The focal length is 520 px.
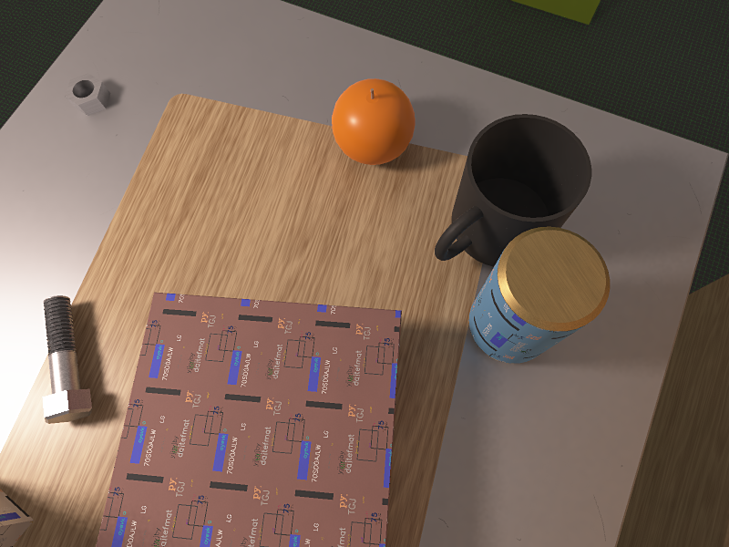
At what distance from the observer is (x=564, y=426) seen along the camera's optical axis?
0.394 m

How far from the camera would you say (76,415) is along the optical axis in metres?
0.394

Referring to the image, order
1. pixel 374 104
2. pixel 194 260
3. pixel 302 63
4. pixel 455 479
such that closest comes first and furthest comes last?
pixel 455 479 → pixel 374 104 → pixel 194 260 → pixel 302 63

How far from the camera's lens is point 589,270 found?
0.306 metres

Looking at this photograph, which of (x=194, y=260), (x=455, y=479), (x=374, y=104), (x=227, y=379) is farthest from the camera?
(x=194, y=260)

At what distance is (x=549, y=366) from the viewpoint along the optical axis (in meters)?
0.409

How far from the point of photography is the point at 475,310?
389mm

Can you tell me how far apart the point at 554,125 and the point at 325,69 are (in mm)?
242

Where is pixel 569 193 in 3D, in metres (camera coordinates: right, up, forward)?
(0.157, 0.061, 0.395)

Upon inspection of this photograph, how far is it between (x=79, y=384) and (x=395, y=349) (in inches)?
9.90

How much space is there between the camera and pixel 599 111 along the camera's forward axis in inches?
19.06

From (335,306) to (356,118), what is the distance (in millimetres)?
157

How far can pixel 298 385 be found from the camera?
355 millimetres

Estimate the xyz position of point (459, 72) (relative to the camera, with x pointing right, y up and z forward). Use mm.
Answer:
(93, 196, 505)

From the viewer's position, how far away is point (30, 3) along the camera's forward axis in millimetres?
1571

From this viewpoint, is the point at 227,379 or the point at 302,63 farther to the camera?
the point at 302,63

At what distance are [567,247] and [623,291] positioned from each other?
15.0cm

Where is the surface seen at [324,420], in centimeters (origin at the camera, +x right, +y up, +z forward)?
(-2.6, -9.8, 34.6)

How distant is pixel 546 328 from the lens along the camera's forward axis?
11.78 inches

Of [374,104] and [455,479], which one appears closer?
[455,479]

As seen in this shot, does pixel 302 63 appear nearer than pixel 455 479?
No

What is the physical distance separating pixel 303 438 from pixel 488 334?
147 millimetres

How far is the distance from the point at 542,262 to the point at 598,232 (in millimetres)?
167
